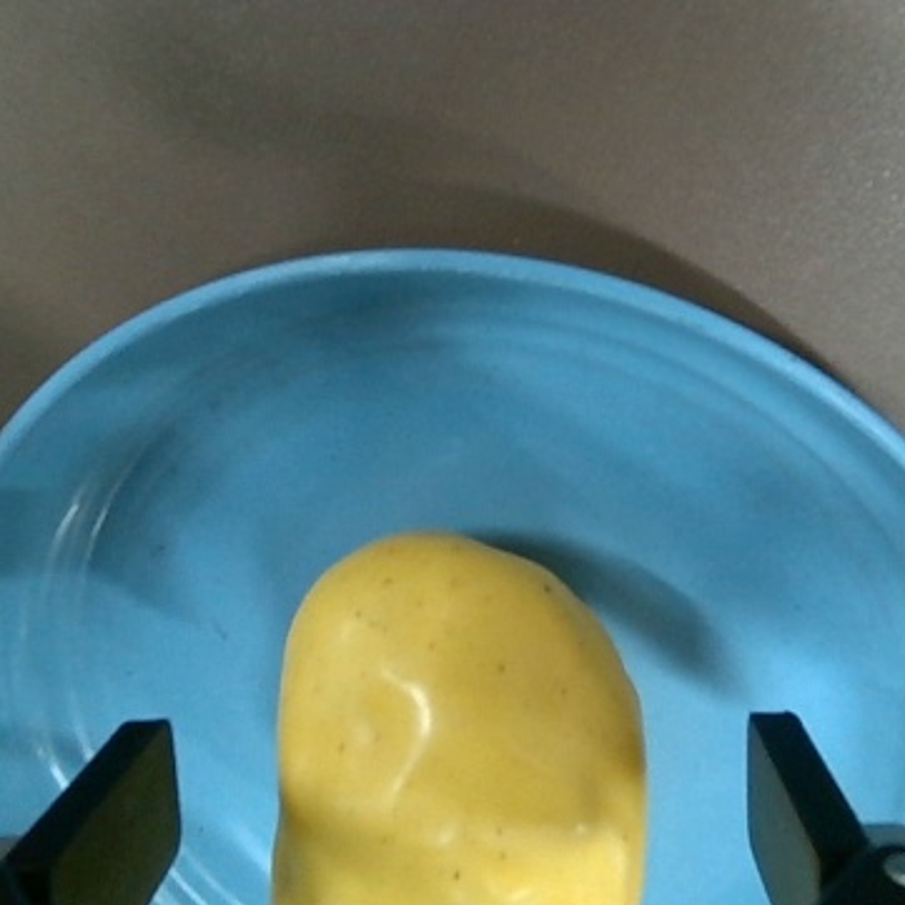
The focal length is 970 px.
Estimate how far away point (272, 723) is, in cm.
19.0
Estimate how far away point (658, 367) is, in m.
0.149
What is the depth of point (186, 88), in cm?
15.9
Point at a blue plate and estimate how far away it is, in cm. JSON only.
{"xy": [768, 550], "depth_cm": 16.0}
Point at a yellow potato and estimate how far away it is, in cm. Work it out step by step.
Location: (457, 718)
Edges: (279, 758), (643, 758)
Size in the image = 643 - 279 = 364 px
Actual size ~ 5.4 cm
Distance = focal length * actual size / size in the image = 970 * 5.4 / 364 = 14.4 cm
